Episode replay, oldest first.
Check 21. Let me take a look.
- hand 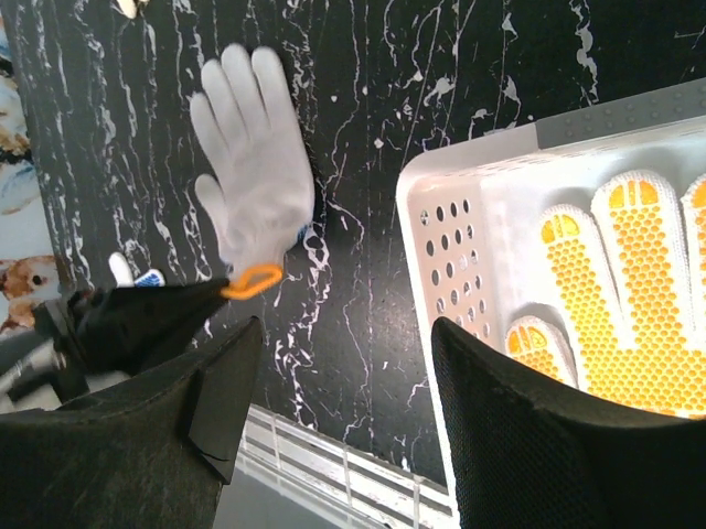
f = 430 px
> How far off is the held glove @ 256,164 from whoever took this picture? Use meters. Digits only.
0.358
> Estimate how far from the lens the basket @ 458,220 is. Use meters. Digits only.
0.237
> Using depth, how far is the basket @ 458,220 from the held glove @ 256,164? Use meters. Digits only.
0.193
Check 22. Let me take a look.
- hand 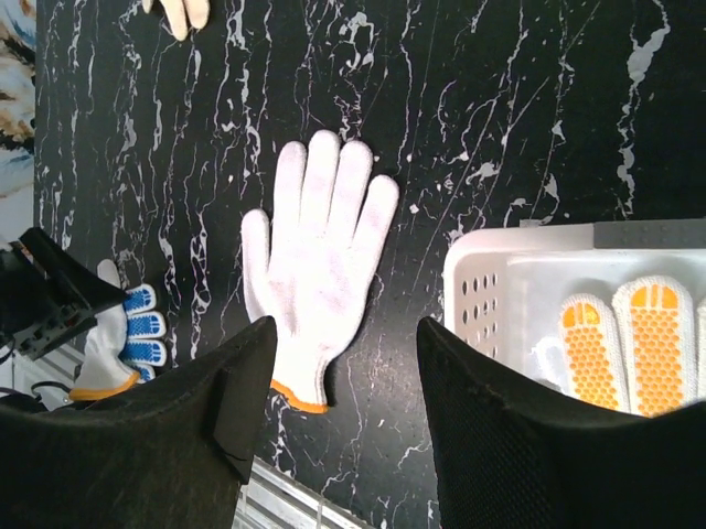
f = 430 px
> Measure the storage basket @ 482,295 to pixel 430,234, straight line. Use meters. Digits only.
0.078
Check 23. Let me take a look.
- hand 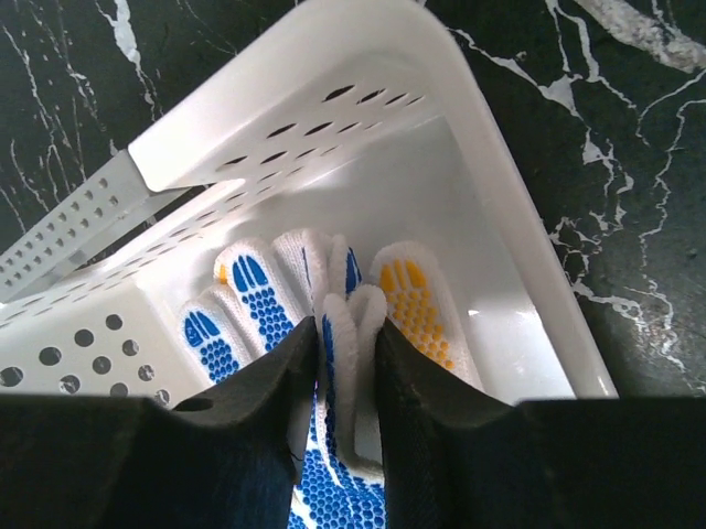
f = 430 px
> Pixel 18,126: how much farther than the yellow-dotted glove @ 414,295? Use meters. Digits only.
0.075
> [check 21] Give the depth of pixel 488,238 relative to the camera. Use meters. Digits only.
0.261
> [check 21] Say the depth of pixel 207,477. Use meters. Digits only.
0.093
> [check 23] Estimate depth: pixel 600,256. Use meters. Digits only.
0.137
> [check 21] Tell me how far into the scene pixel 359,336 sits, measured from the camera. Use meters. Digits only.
0.345
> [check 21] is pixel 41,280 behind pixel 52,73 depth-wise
Yes
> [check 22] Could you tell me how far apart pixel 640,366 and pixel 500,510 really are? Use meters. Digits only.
0.203
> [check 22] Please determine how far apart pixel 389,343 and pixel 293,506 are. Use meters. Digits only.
0.193
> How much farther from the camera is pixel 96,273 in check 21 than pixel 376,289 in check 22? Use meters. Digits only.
0.267
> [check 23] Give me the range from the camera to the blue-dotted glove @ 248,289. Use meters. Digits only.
0.154
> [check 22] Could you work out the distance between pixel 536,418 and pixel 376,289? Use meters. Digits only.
0.268
